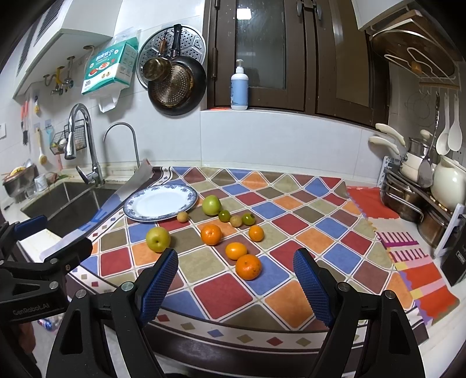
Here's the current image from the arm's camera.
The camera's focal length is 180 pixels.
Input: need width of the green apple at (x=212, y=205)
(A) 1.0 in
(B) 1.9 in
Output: (B)
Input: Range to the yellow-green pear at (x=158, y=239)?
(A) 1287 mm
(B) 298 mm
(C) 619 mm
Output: (B)
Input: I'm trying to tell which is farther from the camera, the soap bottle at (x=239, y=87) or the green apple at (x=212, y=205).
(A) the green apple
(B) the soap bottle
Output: (B)
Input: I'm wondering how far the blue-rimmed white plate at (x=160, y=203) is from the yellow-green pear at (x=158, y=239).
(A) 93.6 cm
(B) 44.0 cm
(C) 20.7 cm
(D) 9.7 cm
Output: (C)
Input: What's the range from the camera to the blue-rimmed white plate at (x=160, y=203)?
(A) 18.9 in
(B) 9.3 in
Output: (A)
